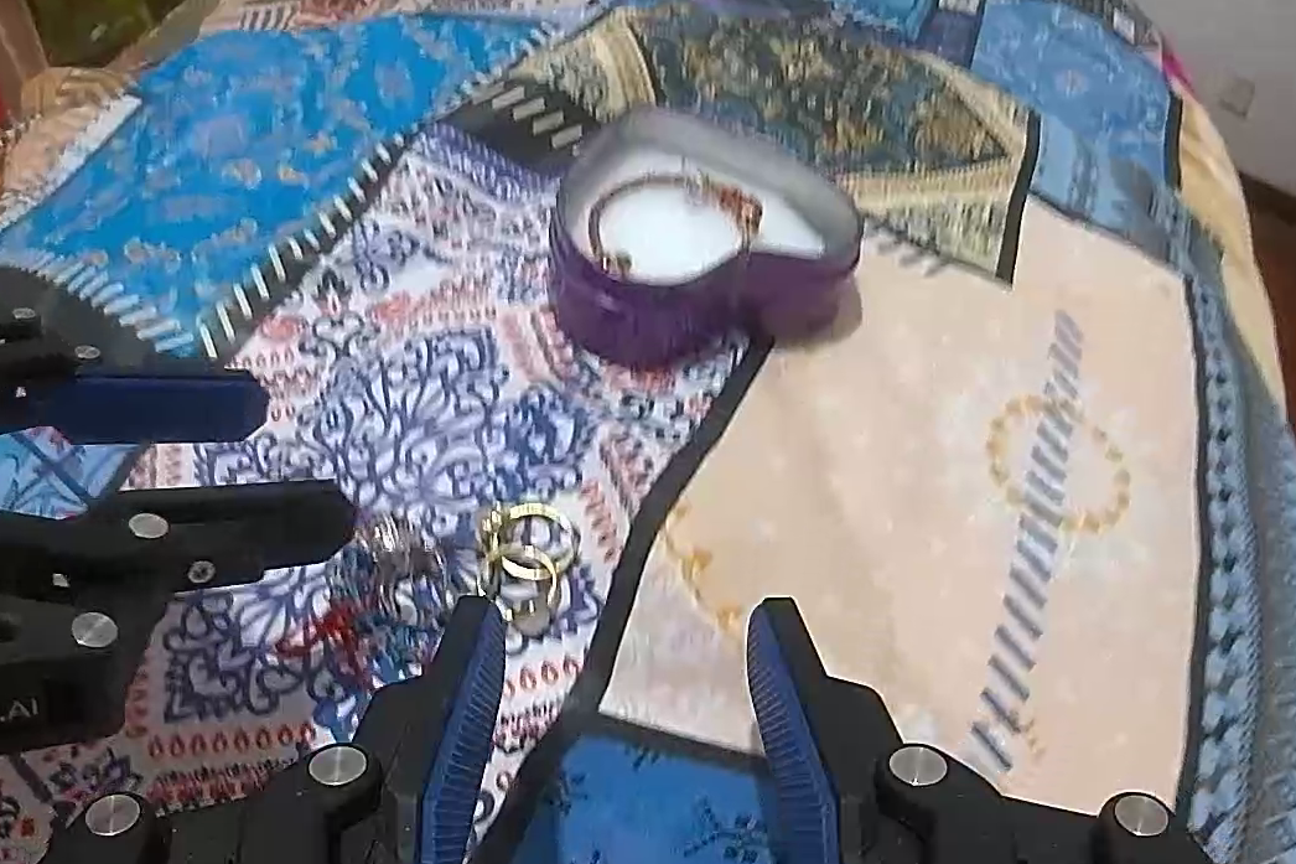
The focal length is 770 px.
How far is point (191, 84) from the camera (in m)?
0.355
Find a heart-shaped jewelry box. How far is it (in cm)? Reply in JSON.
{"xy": [691, 231], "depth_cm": 23.8}
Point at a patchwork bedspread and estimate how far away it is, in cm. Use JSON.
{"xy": [1036, 505], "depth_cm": 20.8}
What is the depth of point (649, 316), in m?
0.217
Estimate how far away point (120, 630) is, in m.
0.091
